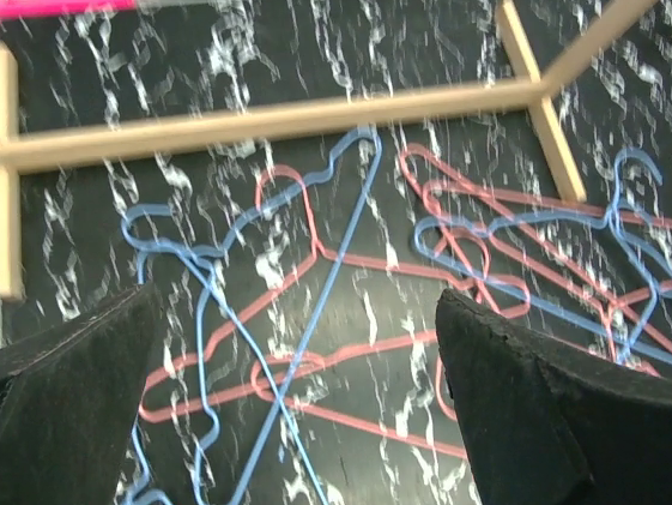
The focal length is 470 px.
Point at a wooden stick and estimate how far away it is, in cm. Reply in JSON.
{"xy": [592, 40], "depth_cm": 45.7}
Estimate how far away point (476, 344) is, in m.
0.11
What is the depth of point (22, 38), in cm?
53.0
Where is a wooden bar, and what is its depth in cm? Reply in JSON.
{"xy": [6, 211], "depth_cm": 44.4}
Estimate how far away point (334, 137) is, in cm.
52.8
